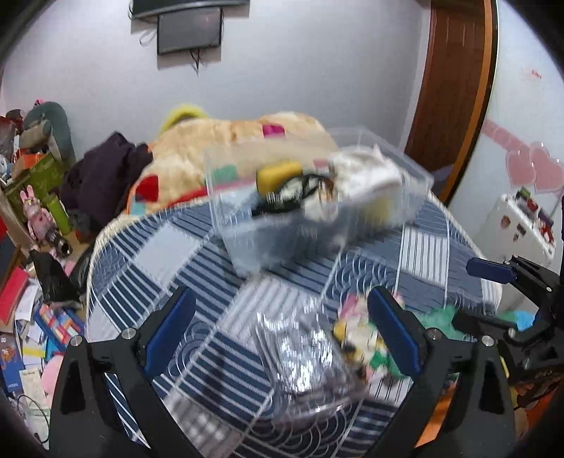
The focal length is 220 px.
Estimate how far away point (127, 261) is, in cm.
22.3
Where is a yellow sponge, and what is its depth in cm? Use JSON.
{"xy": [278, 173], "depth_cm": 28.0}
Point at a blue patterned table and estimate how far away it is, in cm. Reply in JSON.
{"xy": [169, 254], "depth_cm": 23.3}
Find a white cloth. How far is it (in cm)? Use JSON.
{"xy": [366, 173], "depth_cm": 22.0}
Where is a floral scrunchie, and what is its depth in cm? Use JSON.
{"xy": [356, 331], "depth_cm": 15.9}
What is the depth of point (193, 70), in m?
1.014
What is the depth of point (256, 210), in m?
0.182
